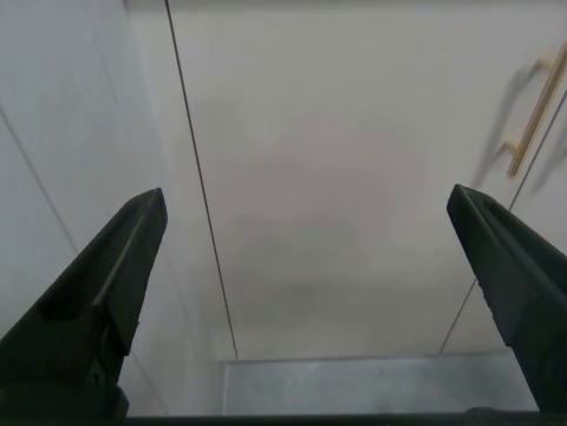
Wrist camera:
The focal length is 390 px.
From this vantage point, how far off is pixel (318,165)? Answer in a sentence.
Answer:
The picture puts pixel (318,165) at a depth of 44.9 centimeters.
How far away does pixel (277,410) sit from the point where this was shot? Answer in a sentence.
Answer:
From the lens, pixel (277,410) is about 78.3 centimeters away.
quick q: pixel (405,140) farther from cam than pixel (129,31)? Return a boolean.
Answer:
True
What distance is pixel (475,327) from the camera at? Answer in a sentence.
Answer:
The camera depth at pixel (475,327) is 74.5 centimeters.
Who's farther from the camera here, pixel (397,55) or pixel (225,231)? Answer in a sentence.
Answer:
Of the pair pixel (397,55) and pixel (225,231), the one farther out is pixel (225,231).
Distance from pixel (318,165) to pixel (475,327)? Tell me briefly.
Answer:
Straight-line distance, pixel (475,327) to pixel (318,165): 52.8 centimeters.
